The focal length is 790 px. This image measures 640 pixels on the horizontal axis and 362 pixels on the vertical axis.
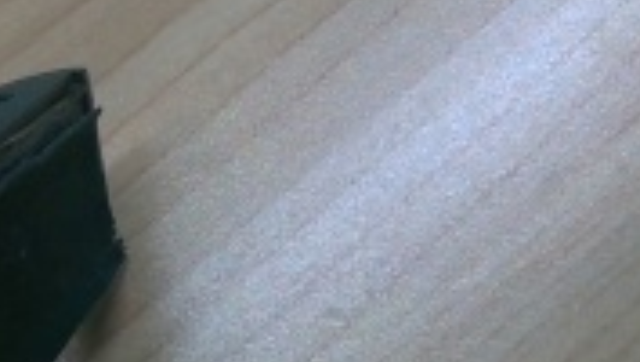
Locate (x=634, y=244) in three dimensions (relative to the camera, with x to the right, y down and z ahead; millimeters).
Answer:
(40, 8, 97)

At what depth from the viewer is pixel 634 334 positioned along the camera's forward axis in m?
0.094

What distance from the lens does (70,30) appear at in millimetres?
115

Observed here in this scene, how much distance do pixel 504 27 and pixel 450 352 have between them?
4.6 cm

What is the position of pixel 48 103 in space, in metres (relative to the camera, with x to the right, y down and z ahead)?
(-0.027, -0.008, 0.082)

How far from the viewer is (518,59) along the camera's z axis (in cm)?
10.7

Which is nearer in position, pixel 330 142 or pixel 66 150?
pixel 66 150

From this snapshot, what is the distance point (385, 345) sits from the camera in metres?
0.096

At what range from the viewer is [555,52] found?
0.107 m

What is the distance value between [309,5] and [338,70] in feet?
0.037

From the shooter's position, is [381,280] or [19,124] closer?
[19,124]

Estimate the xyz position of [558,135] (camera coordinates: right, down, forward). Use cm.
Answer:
(3.2, -0.6, 10.3)

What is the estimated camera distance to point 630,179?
10.0 centimetres

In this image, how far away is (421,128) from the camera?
10.5cm

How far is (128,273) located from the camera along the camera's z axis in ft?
0.338

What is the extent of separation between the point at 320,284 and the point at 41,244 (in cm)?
3.4

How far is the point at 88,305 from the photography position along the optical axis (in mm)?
95

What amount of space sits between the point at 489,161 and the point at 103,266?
5.0 centimetres

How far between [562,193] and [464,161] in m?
0.013

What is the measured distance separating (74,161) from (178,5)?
0.039 metres

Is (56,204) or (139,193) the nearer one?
(56,204)
